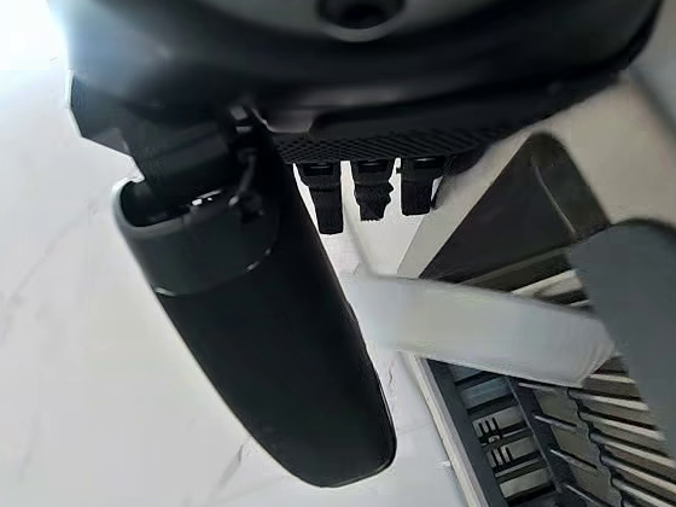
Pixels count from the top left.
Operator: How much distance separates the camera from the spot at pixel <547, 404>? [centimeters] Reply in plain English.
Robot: Its depth is about 31.3 centimeters.
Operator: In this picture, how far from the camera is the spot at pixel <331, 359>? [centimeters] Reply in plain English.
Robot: Around 7.5 centimeters.
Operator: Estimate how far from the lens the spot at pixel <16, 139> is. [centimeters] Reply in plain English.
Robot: Looks like 57.8 centimeters.
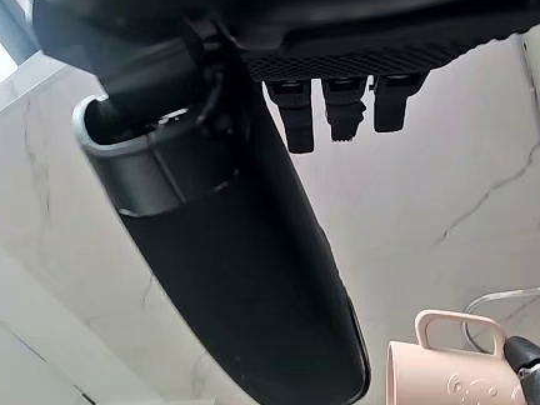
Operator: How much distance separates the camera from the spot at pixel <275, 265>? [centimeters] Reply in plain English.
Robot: Its depth is about 7.0 centimeters.
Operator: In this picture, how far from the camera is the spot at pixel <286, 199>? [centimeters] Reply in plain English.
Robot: Around 7.2 centimeters.
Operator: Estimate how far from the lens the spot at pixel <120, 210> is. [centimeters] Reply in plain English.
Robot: Looks like 6.8 centimeters.
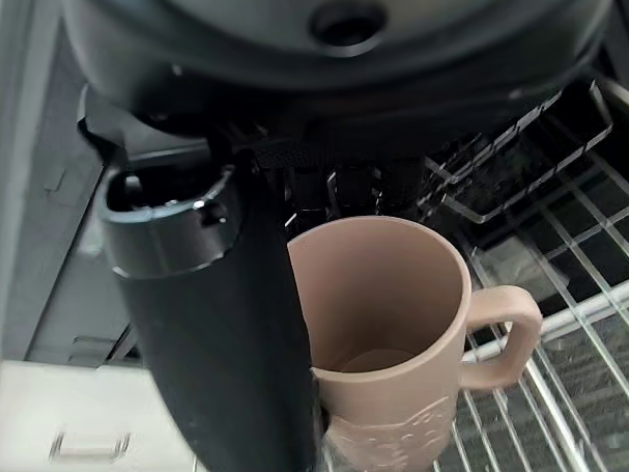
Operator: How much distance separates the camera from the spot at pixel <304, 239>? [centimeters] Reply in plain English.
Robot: Its depth is about 12.0 centimeters.
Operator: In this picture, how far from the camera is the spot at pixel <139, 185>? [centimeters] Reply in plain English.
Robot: Around 5.7 centimeters.
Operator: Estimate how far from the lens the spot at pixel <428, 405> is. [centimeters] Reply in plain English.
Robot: Looks like 10.0 centimeters.
